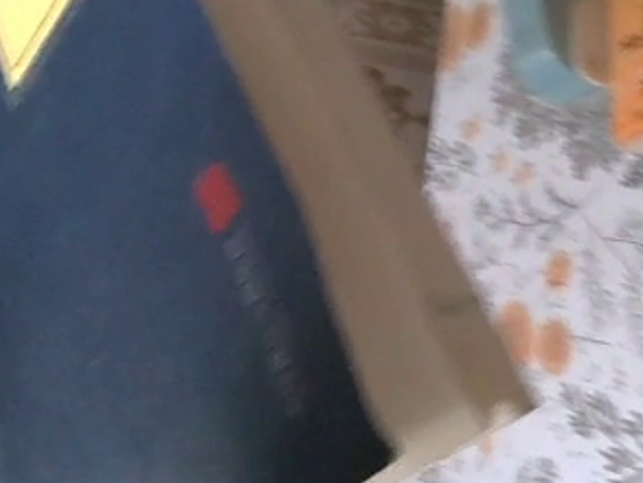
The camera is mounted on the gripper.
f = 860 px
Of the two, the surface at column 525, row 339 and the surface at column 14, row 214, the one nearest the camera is the surface at column 14, row 214.
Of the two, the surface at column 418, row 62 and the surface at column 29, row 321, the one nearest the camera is the surface at column 29, row 321.
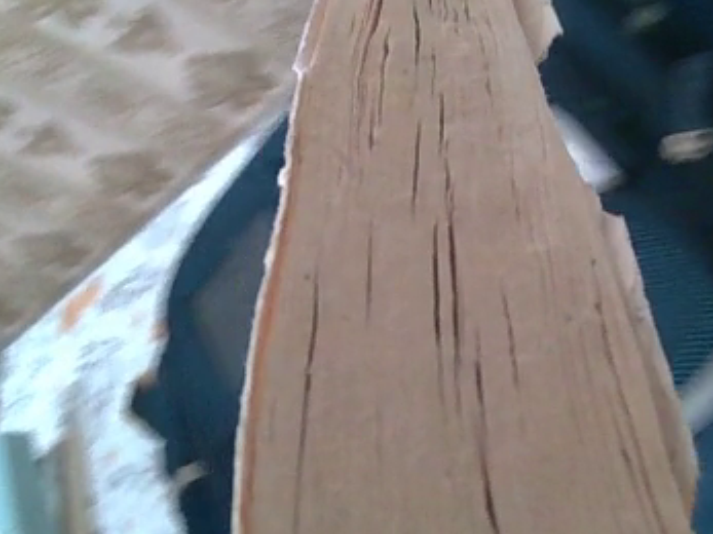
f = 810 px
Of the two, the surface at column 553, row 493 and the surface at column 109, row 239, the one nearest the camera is the surface at column 553, row 493.
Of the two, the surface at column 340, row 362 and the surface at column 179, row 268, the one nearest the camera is the surface at column 340, row 362.
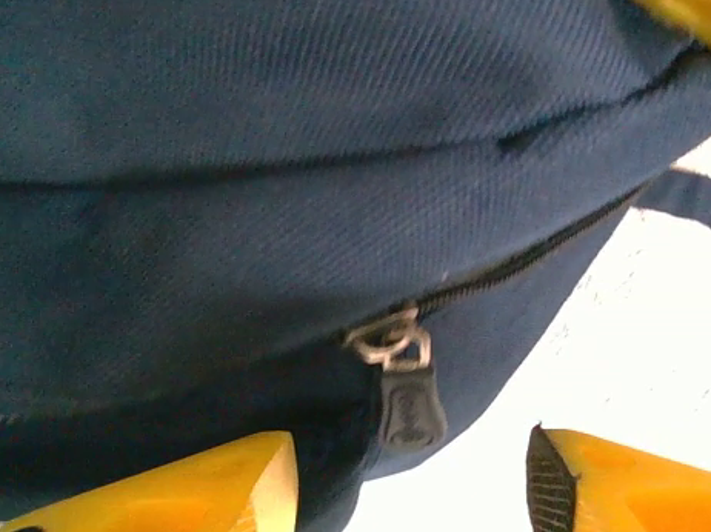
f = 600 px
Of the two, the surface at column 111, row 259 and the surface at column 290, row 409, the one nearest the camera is the surface at column 111, row 259.
